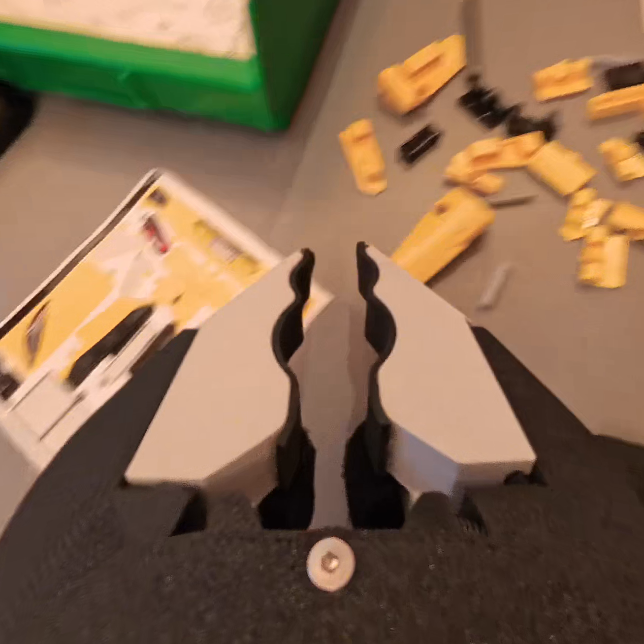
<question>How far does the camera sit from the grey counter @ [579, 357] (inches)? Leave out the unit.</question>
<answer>6.2</answer>
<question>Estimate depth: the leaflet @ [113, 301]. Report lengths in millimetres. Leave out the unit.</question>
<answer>194</answer>
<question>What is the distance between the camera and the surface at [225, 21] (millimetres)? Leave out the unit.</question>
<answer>193</answer>
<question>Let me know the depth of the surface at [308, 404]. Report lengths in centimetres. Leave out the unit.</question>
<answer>17.1</answer>
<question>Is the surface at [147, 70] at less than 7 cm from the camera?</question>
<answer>no</answer>
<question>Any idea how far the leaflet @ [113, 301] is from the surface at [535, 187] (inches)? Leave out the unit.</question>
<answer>8.1</answer>
